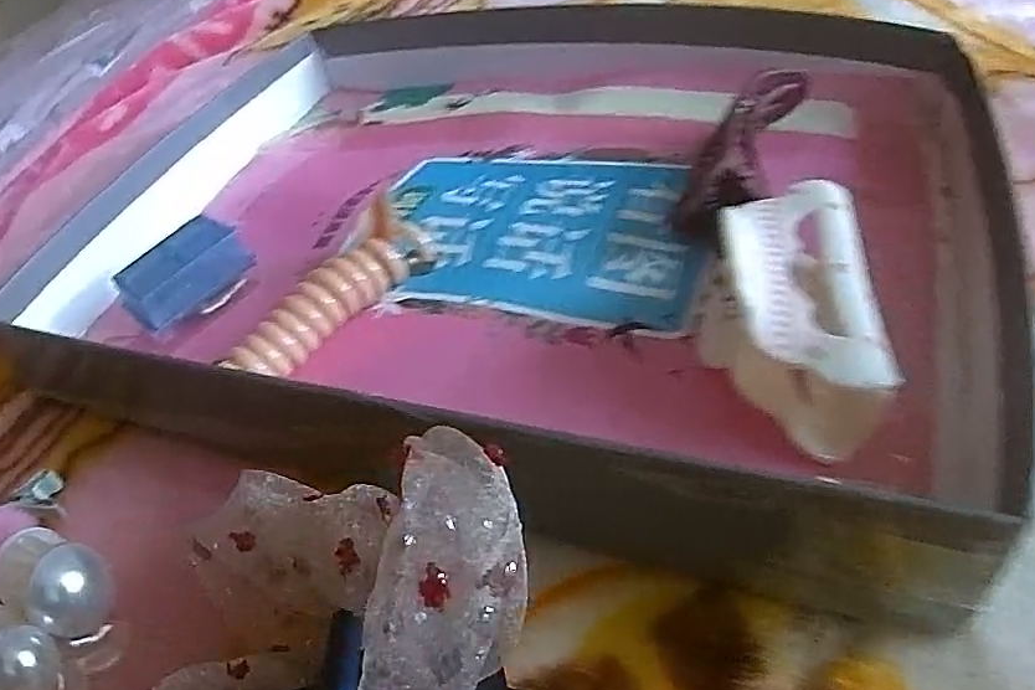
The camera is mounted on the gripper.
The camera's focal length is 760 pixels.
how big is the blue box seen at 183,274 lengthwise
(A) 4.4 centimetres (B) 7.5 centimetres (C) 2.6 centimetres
(A)
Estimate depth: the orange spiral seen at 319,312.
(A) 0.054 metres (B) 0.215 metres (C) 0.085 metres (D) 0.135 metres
(B)
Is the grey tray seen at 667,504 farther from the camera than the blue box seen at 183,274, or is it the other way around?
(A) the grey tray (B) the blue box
(B)
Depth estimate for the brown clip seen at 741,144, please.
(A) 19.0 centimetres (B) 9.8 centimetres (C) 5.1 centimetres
(A)
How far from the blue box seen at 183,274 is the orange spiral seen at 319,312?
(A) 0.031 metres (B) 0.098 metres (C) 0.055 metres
(C)
